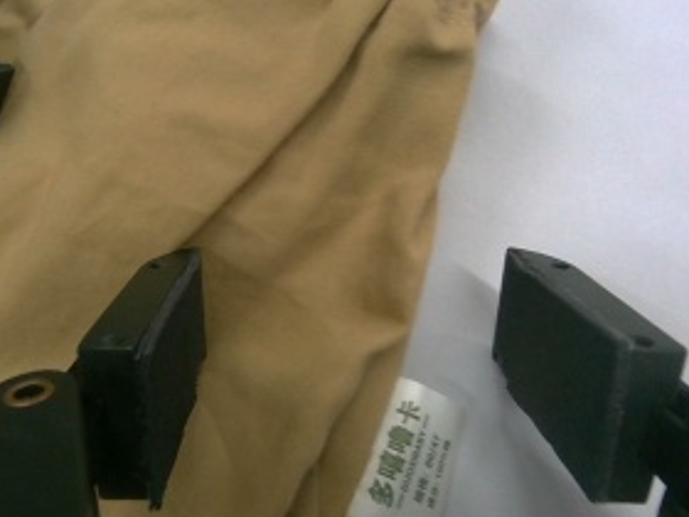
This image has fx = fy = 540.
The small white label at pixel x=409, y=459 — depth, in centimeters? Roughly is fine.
Maybe 10 cm.
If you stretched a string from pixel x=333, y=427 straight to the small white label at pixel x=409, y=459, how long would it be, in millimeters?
Roughly 22 mm in a straight line.
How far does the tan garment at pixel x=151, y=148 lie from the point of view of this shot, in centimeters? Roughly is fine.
Approximately 9 cm.
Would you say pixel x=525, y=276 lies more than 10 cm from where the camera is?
No
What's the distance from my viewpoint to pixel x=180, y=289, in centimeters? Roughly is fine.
8 cm or so.
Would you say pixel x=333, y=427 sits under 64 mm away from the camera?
No
